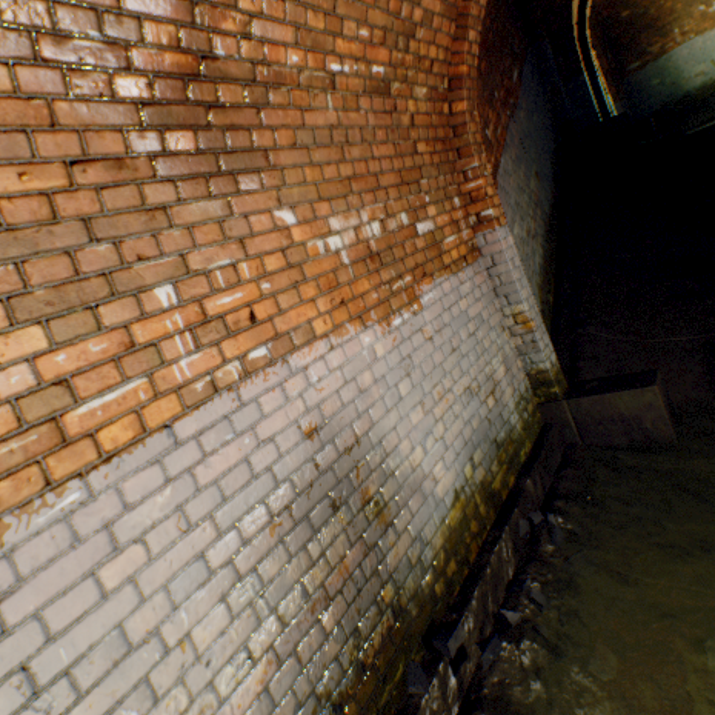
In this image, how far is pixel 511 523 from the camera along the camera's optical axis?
3.32 m

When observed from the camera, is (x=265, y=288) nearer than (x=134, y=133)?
No

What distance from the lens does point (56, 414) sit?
1497mm

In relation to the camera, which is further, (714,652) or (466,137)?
(466,137)

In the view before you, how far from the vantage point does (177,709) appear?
165 centimetres

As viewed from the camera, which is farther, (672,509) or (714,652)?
(672,509)

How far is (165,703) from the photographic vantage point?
1621 millimetres

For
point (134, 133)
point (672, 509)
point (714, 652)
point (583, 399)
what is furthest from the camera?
point (583, 399)

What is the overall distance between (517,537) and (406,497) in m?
1.09

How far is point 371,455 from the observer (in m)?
2.57

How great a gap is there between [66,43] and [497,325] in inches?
135

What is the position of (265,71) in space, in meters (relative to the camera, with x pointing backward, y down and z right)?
(-2.17, -1.33, -0.43)

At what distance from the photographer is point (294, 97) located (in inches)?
92.8

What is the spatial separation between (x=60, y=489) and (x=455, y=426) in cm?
233

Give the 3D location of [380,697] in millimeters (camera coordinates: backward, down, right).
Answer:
(-2304, 1476, 104)

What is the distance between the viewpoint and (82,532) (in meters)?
1.51

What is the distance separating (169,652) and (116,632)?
20cm

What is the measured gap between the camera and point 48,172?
1504 millimetres

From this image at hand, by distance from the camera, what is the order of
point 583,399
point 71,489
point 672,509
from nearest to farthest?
point 71,489 < point 672,509 < point 583,399

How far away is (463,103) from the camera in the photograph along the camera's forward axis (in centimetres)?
372

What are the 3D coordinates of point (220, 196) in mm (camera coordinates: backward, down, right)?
(-2036, -691, -578)

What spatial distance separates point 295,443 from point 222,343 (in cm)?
55

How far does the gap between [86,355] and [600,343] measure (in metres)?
4.77
